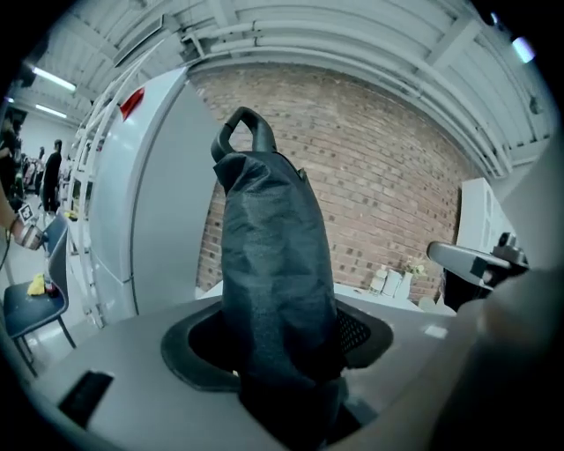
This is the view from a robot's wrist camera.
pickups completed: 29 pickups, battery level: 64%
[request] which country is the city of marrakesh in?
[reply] marrakesh is in morocco.
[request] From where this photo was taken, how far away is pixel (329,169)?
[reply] 81 cm
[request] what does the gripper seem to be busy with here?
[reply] handling a dark fabric item
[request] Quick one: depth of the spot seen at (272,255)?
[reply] 7 cm
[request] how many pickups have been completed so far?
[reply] 29 pickups have been completed.
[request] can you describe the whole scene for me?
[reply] a tall dark fabric item with a loop at the top stands in the middle of the view, close to the camera. behind it there's a brick wall, a tall pale cabinet or fridge-like unit, and a white ceiling with exposed pipes. off to the left there's a chair with something yellow on it and part of a person's arm.
